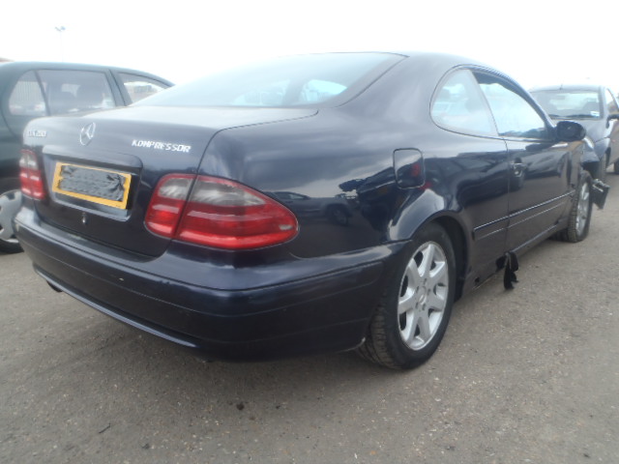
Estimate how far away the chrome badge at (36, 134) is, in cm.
204.1
